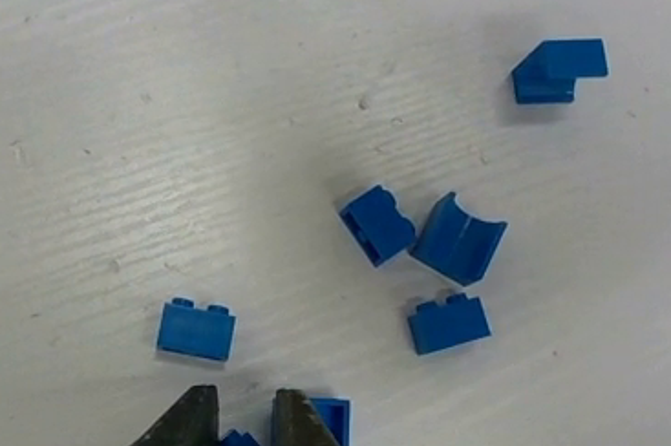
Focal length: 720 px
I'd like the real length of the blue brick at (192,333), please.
1.6 centimetres
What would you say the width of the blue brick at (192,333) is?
1.0 centimetres
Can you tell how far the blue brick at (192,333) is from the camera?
15.6 centimetres
